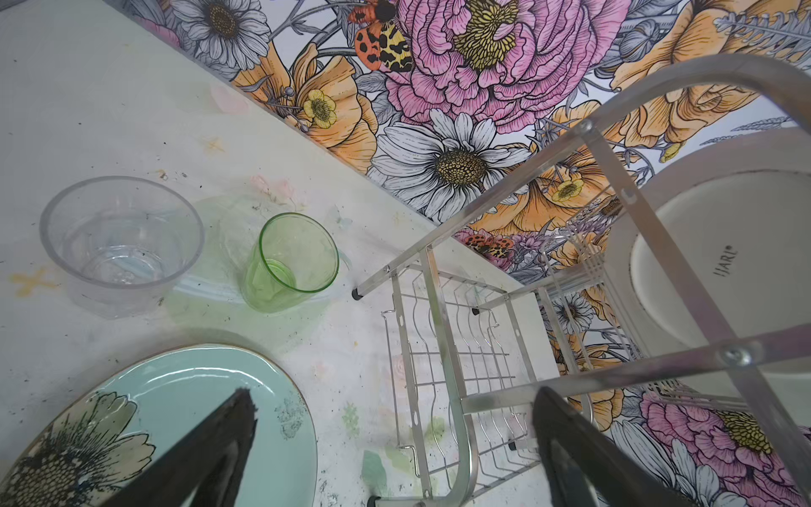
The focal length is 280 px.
left-right and up-down from the tool axis to the mint green plate located at 116,430	Left 7.9in, then down 4.7in.
the steel dish rack located at 454,375 distance (gripper tips)	7.3in.
